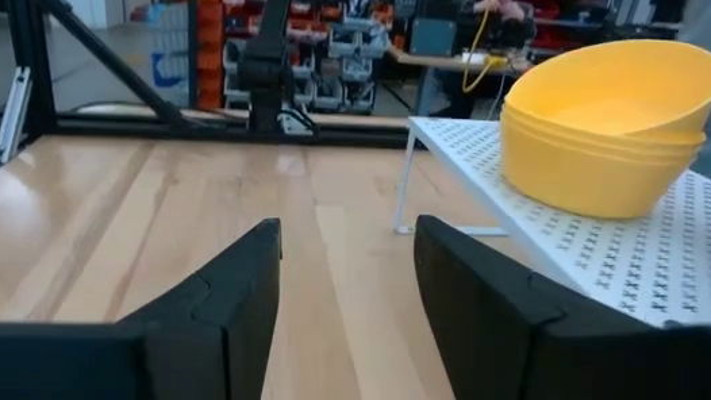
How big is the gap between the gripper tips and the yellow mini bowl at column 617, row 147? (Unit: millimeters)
221
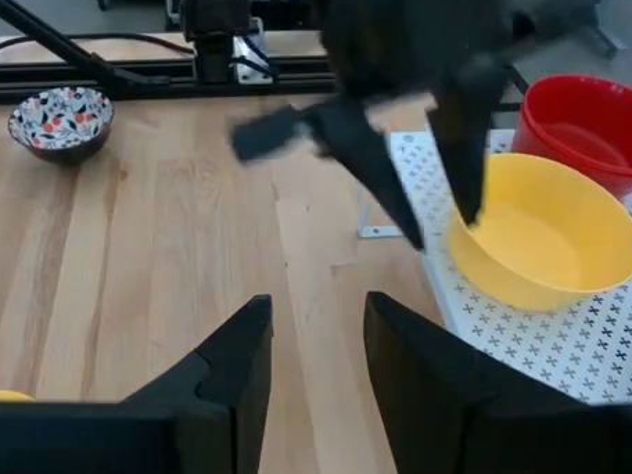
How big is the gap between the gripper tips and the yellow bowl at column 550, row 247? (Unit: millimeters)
295
